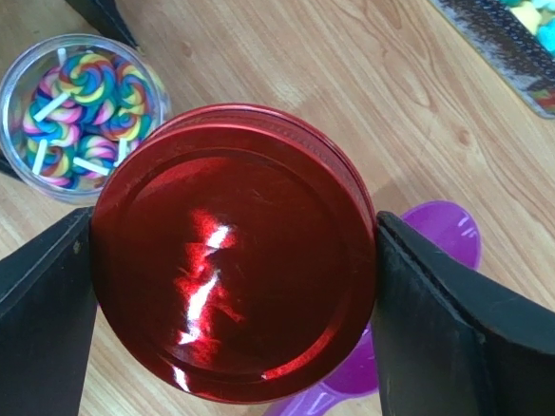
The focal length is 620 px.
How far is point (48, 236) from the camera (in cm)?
12.6
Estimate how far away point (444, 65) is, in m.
0.386
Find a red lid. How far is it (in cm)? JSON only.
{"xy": [241, 309], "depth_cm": 12.7}
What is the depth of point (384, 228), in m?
0.129
